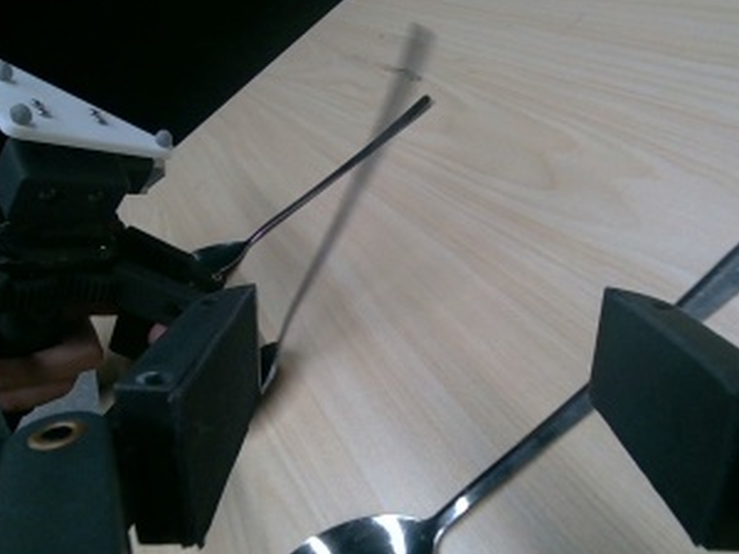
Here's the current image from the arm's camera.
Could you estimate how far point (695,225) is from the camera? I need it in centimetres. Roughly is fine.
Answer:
~18 centimetres.
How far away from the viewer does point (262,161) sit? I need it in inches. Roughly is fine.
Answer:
~15 inches.
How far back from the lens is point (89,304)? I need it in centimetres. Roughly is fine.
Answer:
~24 centimetres.
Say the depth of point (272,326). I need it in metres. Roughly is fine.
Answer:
~0.26 metres.
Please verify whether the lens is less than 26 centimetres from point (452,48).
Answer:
No.
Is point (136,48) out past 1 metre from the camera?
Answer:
No.
